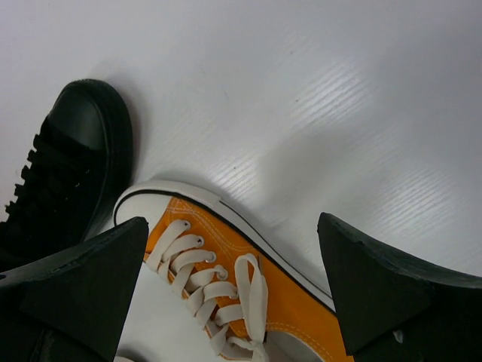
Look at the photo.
Prompt: Approaching the orange shoe @ (258, 309) to sweep it over to the black shoe @ (77, 175): come at it from the left or right, in camera terms?
(A) right
(B) left
Response: (A) right

Prompt: Suppose the picture is reflected across a vertical line. Would the orange shoe @ (258, 309) then sit to the left or right of the black shoe @ (77, 175)?
(A) left
(B) right
Response: (A) left

Prompt: Suppose the gripper picks items starting from the bottom of the frame and working up. Which of the orange shoe @ (258, 309) or the black shoe @ (77, 175) does it pick first?
(A) the orange shoe
(B) the black shoe
Response: (A) the orange shoe

Prompt: Reading the image line by line, starting at the top like a page of text, which of the black shoe @ (77, 175) or the orange shoe @ (258, 309) comes earlier?
(A) the black shoe
(B) the orange shoe
Response: (A) the black shoe

